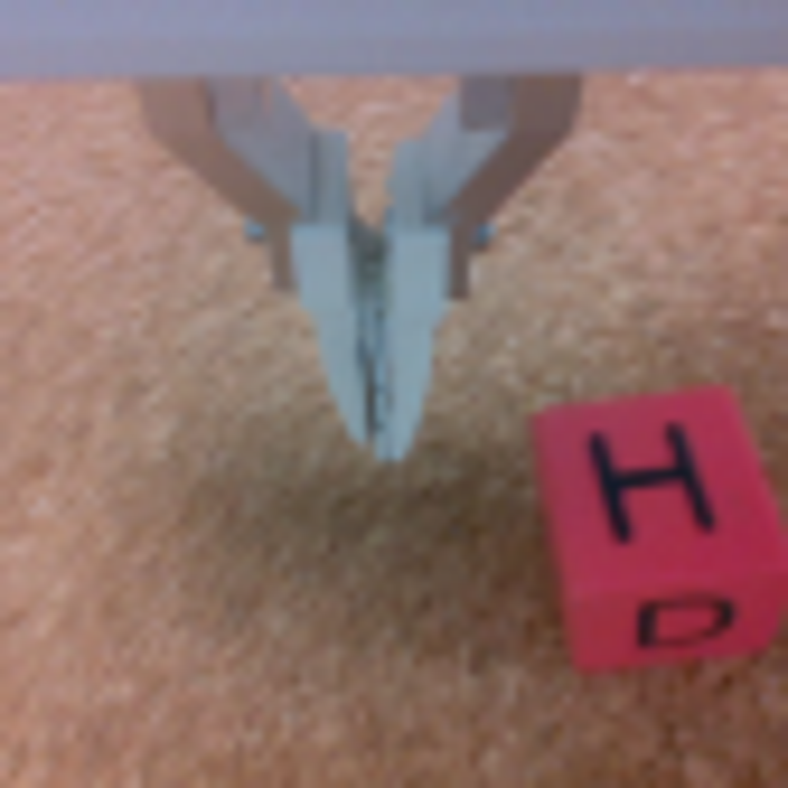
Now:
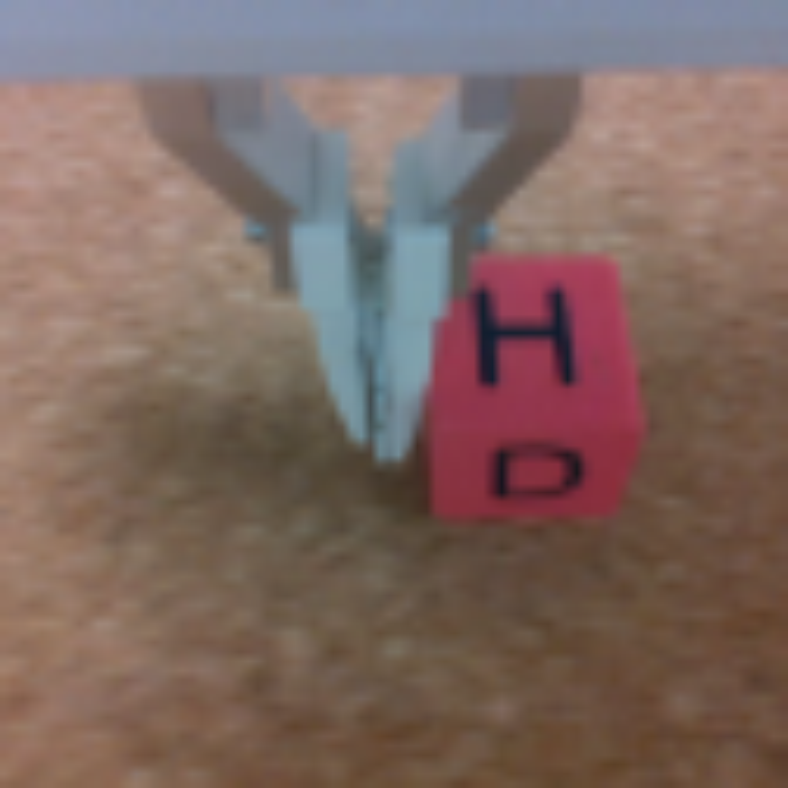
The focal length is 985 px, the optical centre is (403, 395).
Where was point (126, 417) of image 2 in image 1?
[450, 539]
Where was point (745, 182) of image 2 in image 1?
out of view
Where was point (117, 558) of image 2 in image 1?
[473, 691]
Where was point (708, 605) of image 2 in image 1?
out of view
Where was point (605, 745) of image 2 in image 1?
out of view
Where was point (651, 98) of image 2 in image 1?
out of view
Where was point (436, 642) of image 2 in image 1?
out of view
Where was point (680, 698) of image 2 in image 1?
out of view
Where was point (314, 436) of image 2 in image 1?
hidden
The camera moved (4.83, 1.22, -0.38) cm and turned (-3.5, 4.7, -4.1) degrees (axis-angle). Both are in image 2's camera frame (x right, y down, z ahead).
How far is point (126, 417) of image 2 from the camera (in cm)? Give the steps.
Same point in image 1: (450, 539)
Lens distortion: small
Without the rotation = (450, 539) rotated by (3.5, -4.7, 4.1) degrees = (361, 478)
Shift in x = 361 - 126 = 235 px
Pixels from centre = 361 - 403 = -42 px
Depth = (focal length · move right - pixels from centre · move ahead) / shift = (985 · 4.83 - (-42) · (-0.38)) / 235 = (4757.55 - 15.96) / 235 = 4741.59 / 235 = 20.2 cm
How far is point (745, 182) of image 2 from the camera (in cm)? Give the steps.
Same point in image 1: out of view, so can't triangulate
Depth by eye ≈ 22.8 cm
